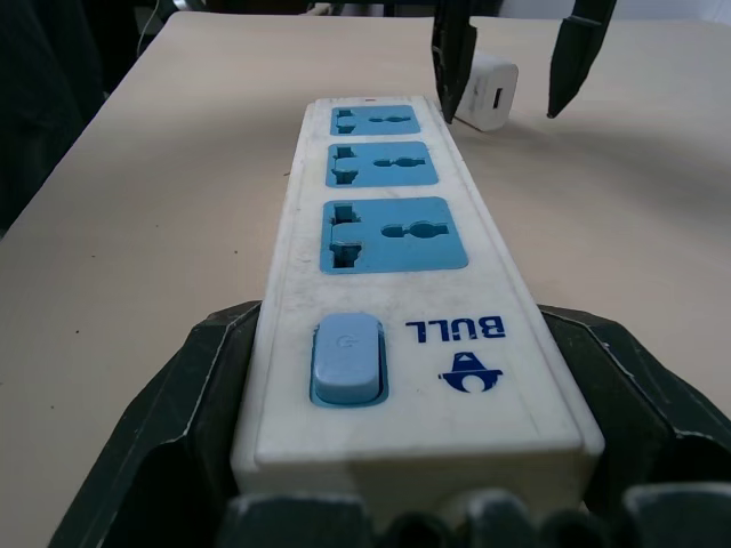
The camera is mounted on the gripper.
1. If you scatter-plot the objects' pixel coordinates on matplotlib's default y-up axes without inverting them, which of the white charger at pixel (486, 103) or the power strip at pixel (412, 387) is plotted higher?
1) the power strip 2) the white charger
1
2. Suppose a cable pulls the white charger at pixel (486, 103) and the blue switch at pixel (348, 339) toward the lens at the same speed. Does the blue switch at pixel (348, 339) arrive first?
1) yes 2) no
1
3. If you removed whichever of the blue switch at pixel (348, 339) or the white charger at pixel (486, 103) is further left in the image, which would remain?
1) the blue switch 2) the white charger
2
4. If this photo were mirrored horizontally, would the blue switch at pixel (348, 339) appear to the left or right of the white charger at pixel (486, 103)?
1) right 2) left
1
